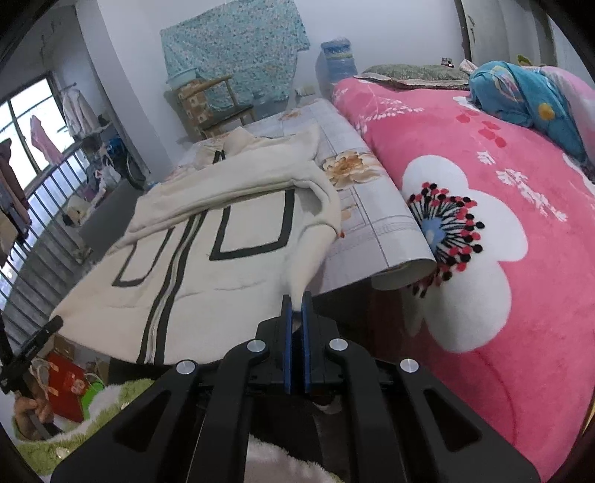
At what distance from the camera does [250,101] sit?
1.83m

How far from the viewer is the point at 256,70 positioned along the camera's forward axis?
163.8 cm

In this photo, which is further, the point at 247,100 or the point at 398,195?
the point at 247,100

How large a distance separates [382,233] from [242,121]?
1.94 m

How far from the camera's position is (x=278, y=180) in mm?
357

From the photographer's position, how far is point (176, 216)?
40.3 cm

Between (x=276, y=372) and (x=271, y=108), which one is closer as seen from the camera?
(x=276, y=372)

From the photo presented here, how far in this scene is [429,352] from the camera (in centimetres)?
17.0

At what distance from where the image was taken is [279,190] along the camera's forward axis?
13.96 inches

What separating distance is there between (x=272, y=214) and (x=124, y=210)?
162.9cm

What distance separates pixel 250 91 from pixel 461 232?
223.9 centimetres

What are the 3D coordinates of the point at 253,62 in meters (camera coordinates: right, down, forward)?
(-0.370, -1.687, 1.580)

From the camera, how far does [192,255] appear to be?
309mm

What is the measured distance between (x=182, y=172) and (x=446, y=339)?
26.94 inches

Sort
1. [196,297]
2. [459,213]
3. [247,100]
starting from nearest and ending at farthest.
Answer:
[459,213] → [196,297] → [247,100]

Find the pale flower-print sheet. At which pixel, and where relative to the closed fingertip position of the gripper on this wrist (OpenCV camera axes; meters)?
[357, 174], offset (0.089, -0.141, 0.181)

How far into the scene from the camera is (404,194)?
27.1 centimetres

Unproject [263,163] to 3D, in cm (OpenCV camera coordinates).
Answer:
(-5.7, -15.9, 41.5)
